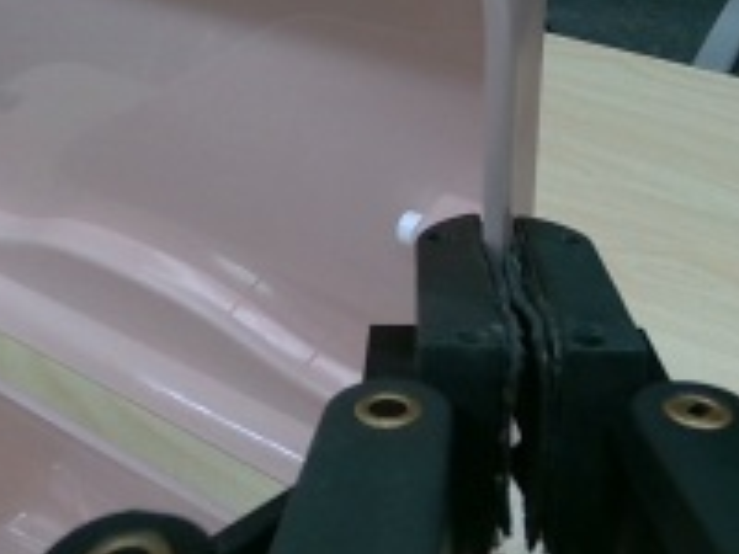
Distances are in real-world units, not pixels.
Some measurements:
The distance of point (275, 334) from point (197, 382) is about 1.3 inches.
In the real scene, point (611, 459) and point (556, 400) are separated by 0.3 inches, point to point.
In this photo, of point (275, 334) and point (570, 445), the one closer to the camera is point (570, 445).
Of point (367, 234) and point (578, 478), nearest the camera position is point (578, 478).
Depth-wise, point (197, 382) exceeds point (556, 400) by 5.3 inches.
